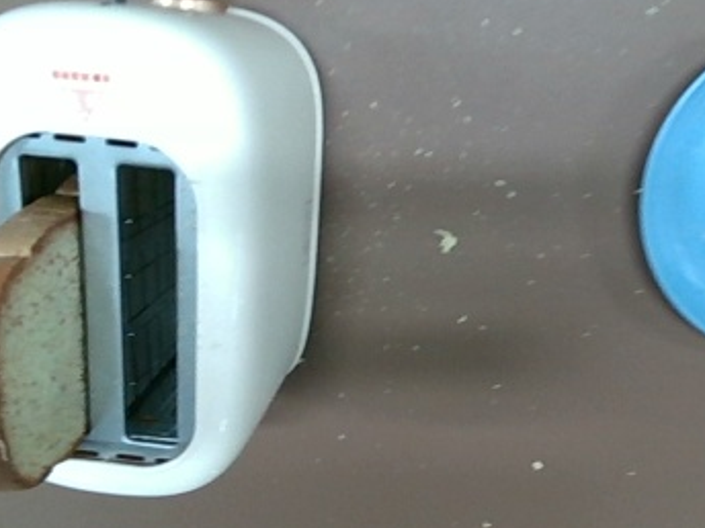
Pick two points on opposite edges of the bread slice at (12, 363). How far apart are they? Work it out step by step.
Physical size: about 10.3 cm
Edges: (6, 222), (18, 488)
Size in the image = sqrt((18 - 6)^2 + (488 - 222)^2) = 266 px
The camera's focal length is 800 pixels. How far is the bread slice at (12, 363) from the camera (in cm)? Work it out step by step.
Depth = focal length * physical size / size in the image = 800 * 10.3 / 266 = 31.0 cm
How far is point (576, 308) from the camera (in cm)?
50.4
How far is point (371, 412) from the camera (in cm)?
53.3
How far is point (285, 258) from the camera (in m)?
0.402
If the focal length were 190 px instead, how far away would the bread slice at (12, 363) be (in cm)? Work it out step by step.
Depth = focal length * physical size / size in the image = 190 * 10.3 / 266 = 7.4 cm
